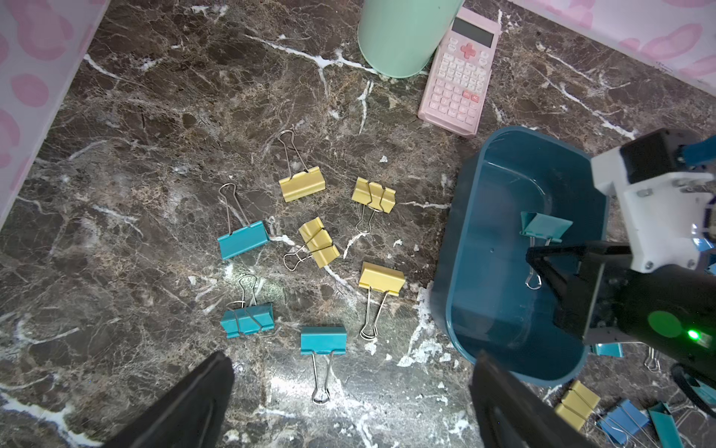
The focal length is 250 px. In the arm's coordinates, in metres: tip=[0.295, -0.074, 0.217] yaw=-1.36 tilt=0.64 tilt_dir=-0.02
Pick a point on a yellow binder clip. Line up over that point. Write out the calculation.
Yellow binder clip: pixel (381, 279)
Spot straight below the gripper: (322, 297)
Gap right in the picture ≈ 0.069 m
Gap up in the picture ≈ 0.019 m
Picture right, in the arm's axes = (cos(yaw), sin(yaw)) = (cos(-1.36), sin(-1.36)) = (0.209, -0.978)
Picture up, in the arm's axes = (-sin(yaw), cos(yaw)) = (0.978, 0.209)
Move = gap right × picture right + gap up × picture up = 0.069 × (0.209, -0.978) + 0.019 × (0.978, 0.209) = (0.033, -0.064) m
Target = tip + move = (0.295, -0.074) + (0.033, -0.064) = (0.328, -0.138) m
Length of the move = √(0.033² + (-0.064)²) = 0.072 m
Lined up to begin with (within 0.02 m)? 0.072 ≥ 0.02, so no
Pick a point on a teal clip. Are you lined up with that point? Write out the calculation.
Teal clip: pixel (250, 319)
Spot straight below the gripper: (322, 297)
Gap right in the picture ≈ -0.077 m
Gap up in the picture ≈ -0.018 m
Picture right, in the arm's axes = (cos(yaw), sin(yaw)) = (cos(-1.36), sin(-1.36)) = (0.209, -0.978)
Picture up, in the arm's axes = (-sin(yaw), cos(yaw)) = (0.978, 0.209)
Move = gap right × picture right + gap up × picture up = -0.077 × (0.209, -0.978) + (-0.018) × (0.978, 0.209) = (-0.034, 0.072) m
Target = tip + move = (0.295, -0.074) + (-0.034, 0.072) = (0.261, -0.002) m
Length of the move = √((-0.034)² + 0.072²) = 0.080 m
Lined up (within 0.02 m)? 0.080 ≥ 0.02, so no
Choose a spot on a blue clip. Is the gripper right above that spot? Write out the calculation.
Blue clip: pixel (322, 339)
Spot straight below the gripper: (322, 297)
Gap right in the picture ≈ 0.000 m
Gap up in the picture ≈ -0.042 m
Picture right, in the arm's axes = (cos(yaw), sin(yaw)) = (cos(-1.36), sin(-1.36)) = (0.209, -0.978)
Picture up, in the arm's axes = (-sin(yaw), cos(yaw)) = (0.978, 0.209)
Move = gap right × picture right + gap up × picture up = 0.000 × (0.209, -0.978) + (-0.042) × (0.978, 0.209) = (-0.041, -0.009) m
Target = tip + move = (0.295, -0.074) + (-0.041, -0.009) = (0.254, -0.083) m
Length of the move = √((-0.041)² + (-0.009)²) = 0.042 m
Lined up (within 0.02 m)? 0.042 ≥ 0.02, so no
